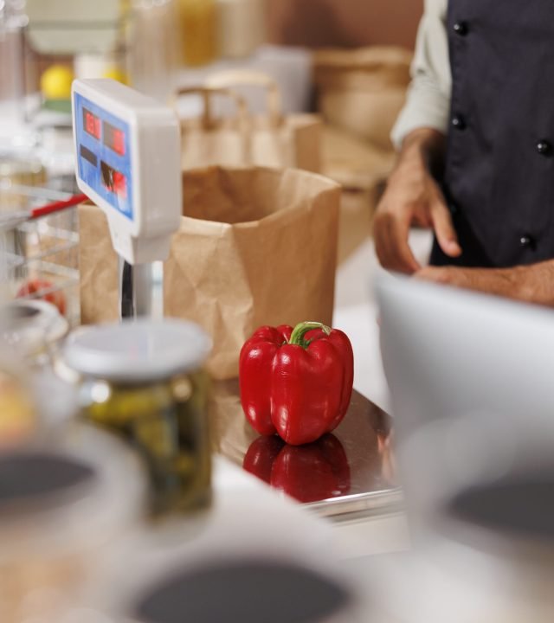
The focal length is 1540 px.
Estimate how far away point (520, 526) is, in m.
0.861
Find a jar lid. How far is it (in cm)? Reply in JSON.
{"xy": [137, 350], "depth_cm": 91.5}
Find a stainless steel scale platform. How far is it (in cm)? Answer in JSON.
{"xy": [316, 459], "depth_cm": 132.2}
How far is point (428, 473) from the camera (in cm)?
89.4
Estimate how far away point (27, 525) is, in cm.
83.9
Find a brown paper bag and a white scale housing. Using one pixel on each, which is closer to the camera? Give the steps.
Brown paper bag: pixel (233, 255), depth ≈ 144.3 cm
White scale housing: pixel (129, 166), depth ≈ 108.6 cm
Depths: 108.6 < 144.3
Answer: white scale housing
